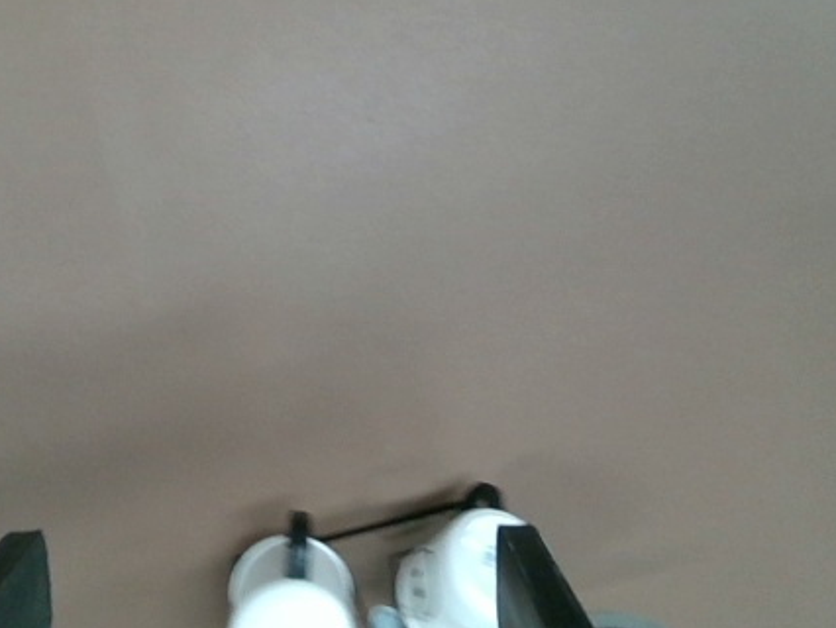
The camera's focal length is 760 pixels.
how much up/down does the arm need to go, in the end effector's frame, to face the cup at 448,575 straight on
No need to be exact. down by 0.20 meters
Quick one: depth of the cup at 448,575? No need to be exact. roughly 0.54 meters
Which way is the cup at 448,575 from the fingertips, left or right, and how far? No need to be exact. right by 0.10 meters
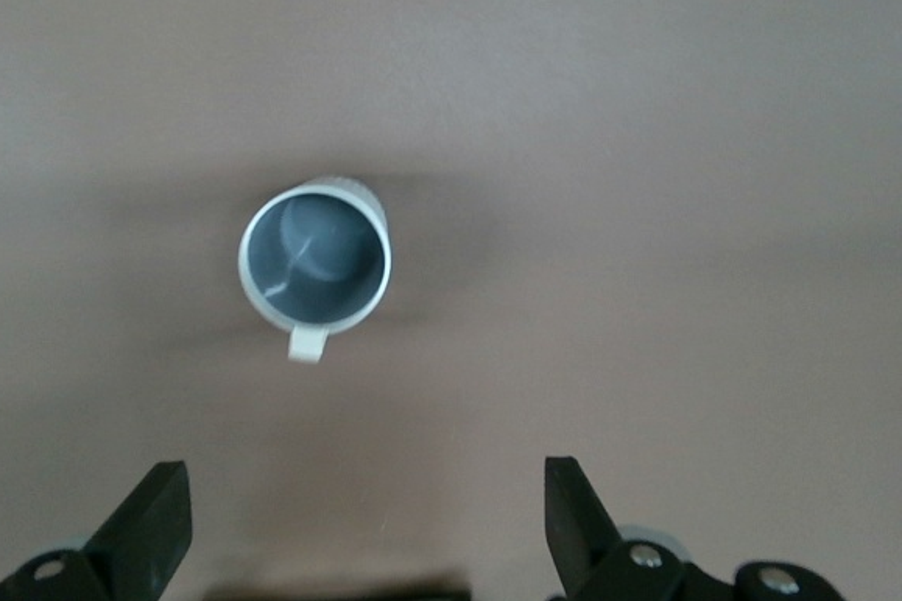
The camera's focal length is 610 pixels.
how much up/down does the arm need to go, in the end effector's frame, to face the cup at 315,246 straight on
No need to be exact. up by 0.03 meters
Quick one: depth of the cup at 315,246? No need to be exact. roughly 0.42 meters
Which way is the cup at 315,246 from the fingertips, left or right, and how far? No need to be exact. left by 0.05 meters
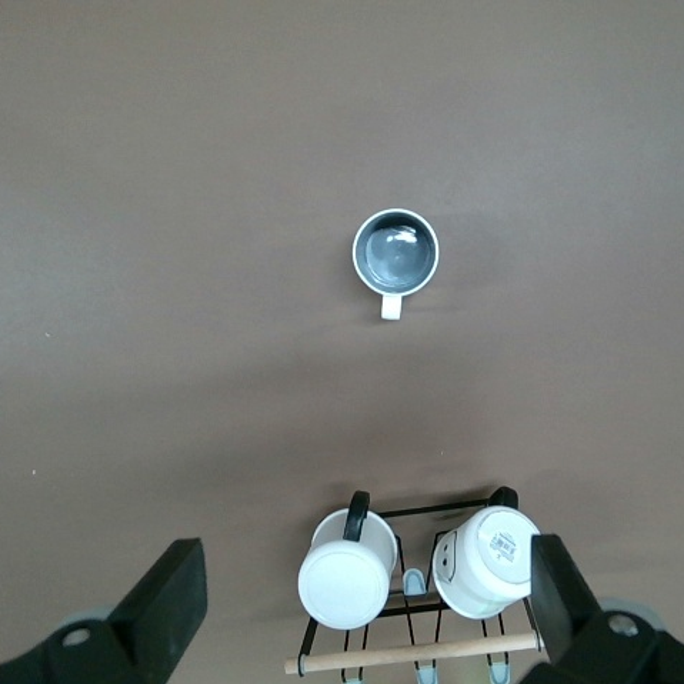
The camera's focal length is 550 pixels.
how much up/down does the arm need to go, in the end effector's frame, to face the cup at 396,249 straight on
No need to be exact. up by 0.11 meters
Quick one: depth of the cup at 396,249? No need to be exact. roughly 0.58 meters
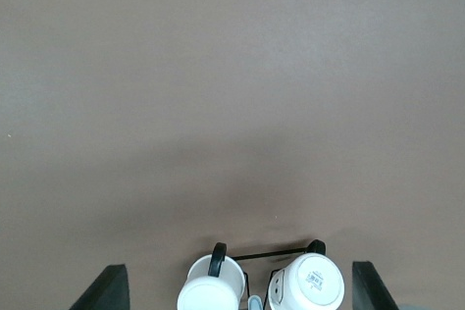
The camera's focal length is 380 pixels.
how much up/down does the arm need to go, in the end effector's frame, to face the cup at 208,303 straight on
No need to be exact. down by 0.22 meters
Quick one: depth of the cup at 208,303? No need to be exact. roughly 0.52 meters
